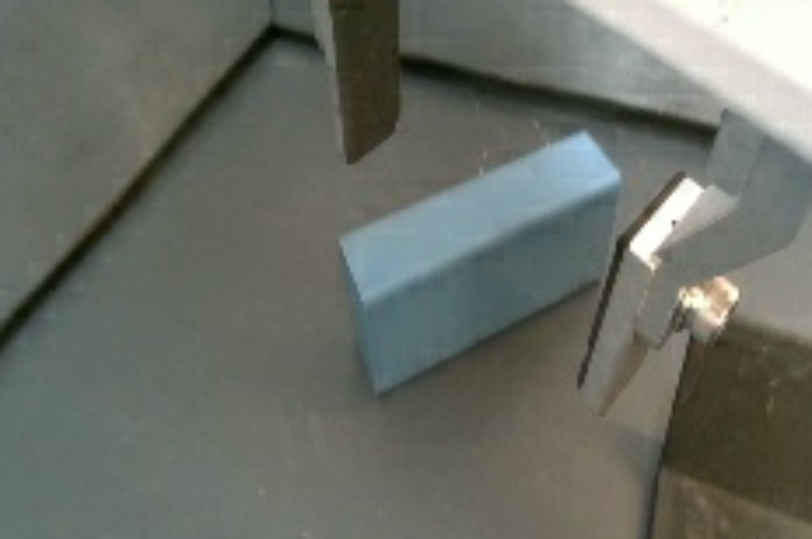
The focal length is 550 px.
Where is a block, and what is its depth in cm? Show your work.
Position in the image: (432, 278)
Edge pixels: (355, 318), (618, 186)
Apparent size = √((618 - 355)² + (318 - 186)²) = 294 px
Physical size ≈ 10.0 cm
Depth = focal length · physical size / apparent size = 550 · 10.0 / 294 = 18.7 cm
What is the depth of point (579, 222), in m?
0.197
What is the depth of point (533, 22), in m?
0.281
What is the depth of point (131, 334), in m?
0.222
